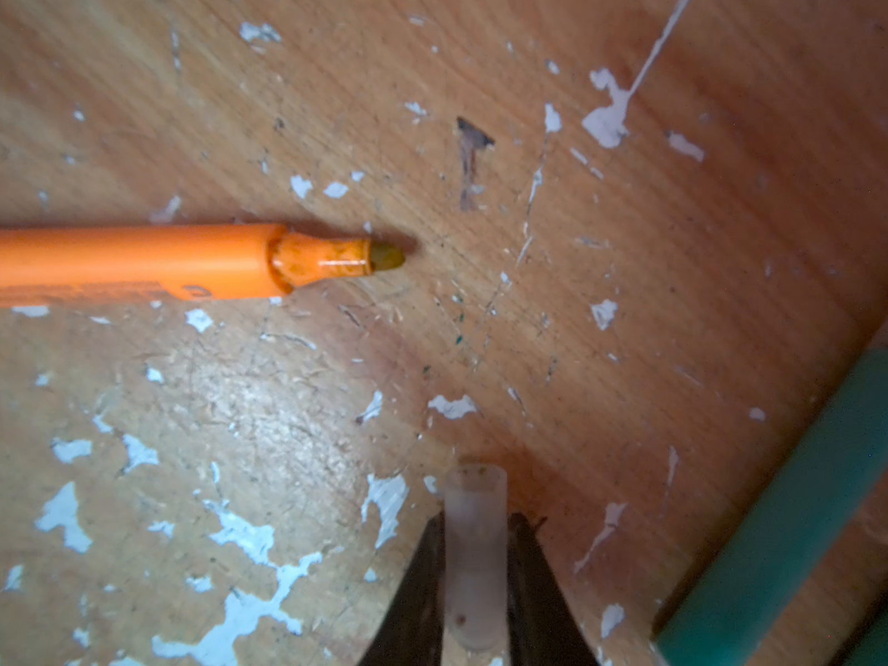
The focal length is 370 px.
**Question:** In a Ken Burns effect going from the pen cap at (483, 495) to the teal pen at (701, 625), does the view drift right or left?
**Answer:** right

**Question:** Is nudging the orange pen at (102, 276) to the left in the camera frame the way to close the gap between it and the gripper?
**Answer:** no

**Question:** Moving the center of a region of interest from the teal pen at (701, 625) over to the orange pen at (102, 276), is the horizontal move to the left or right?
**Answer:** left

